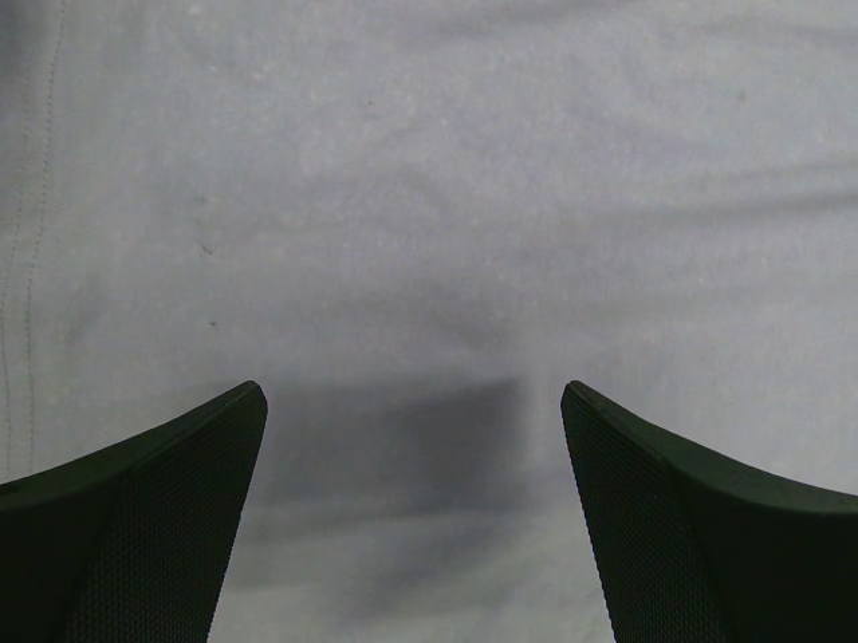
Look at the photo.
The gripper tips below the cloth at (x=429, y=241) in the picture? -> yes
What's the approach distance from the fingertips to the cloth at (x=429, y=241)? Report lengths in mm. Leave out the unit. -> 47
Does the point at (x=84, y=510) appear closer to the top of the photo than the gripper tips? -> no
